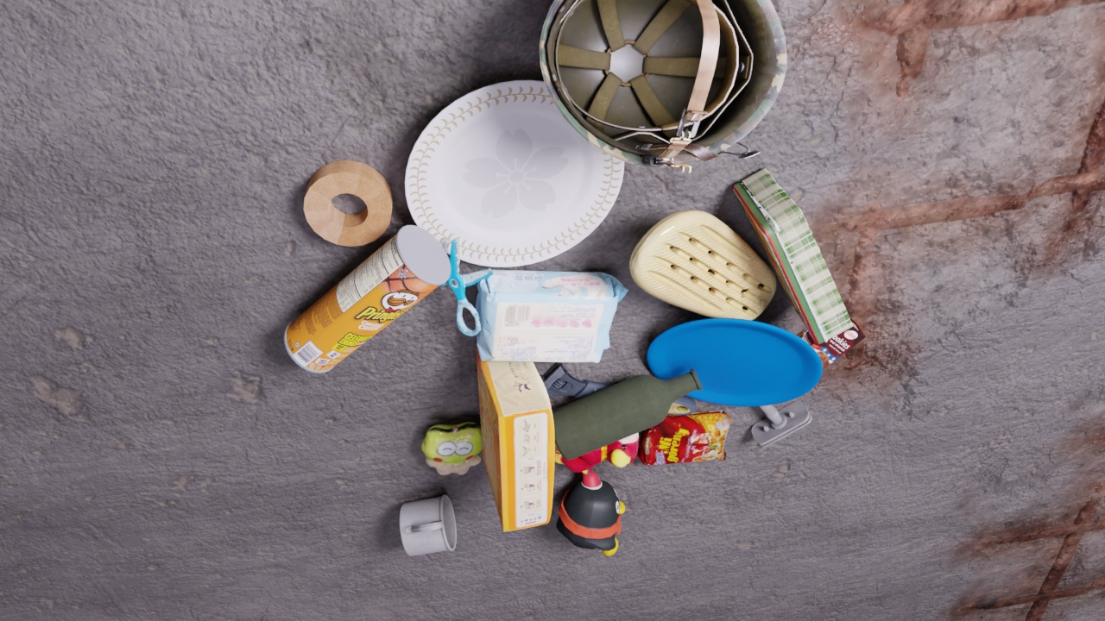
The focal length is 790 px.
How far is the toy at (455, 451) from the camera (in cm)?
112.8
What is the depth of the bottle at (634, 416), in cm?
106.1
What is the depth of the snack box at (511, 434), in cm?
102.0
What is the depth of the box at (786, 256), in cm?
93.6
